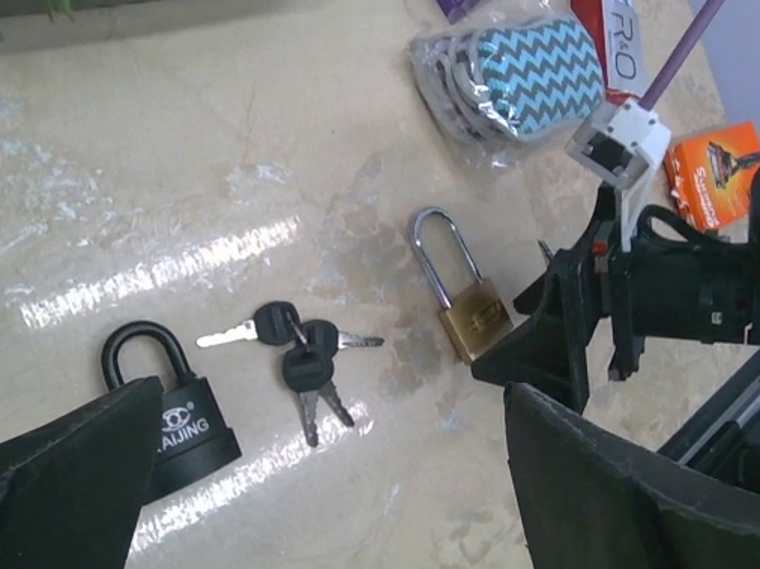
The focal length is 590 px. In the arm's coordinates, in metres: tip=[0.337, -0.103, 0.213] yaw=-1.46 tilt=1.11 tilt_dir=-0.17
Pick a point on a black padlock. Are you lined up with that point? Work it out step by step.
Black padlock: pixel (197, 443)
Spot straight below the gripper: (163, 400)
Offset right in the image ≈ 0.013 m
Offset up in the image ≈ -0.022 m
Image right, in the arm's axes = (cos(yaw), sin(yaw)) = (cos(-1.46), sin(-1.46)) = (0.111, -0.994)
Image up, in the arm's axes = (-sin(yaw), cos(yaw)) = (0.994, 0.111)
Move = offset right × image right + offset up × image up = 0.013 × (0.111, -0.994) + (-0.022) × (0.994, 0.111) = (-0.020, -0.015) m
Goal = tip + move = (0.337, -0.103) + (-0.020, -0.015) = (0.317, -0.118) m
Length of the move = √((-0.020)² + (-0.015)²) = 0.025 m
Lined up (within 0.02 m)? 0.025 ≥ 0.02, so no
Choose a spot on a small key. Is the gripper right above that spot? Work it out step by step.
Small key: pixel (308, 365)
Spot straight below the gripper: (163, 400)
Offset right in the image ≈ 0.081 m
Offset up in the image ≈ 0.022 m
Image right, in the arm's axes = (cos(yaw), sin(yaw)) = (cos(-1.46), sin(-1.46)) = (0.111, -0.994)
Image up, in the arm's axes = (-sin(yaw), cos(yaw)) = (0.994, 0.111)
Move = offset right × image right + offset up × image up = 0.081 × (0.111, -0.994) + 0.022 × (0.994, 0.111) = (0.031, -0.078) m
Goal = tip + move = (0.337, -0.103) + (0.031, -0.078) = (0.368, -0.181) m
Length of the move = √(0.031² + (-0.078)²) = 0.084 m
Lined up (within 0.02 m)? 0.084 ≥ 0.02, so no
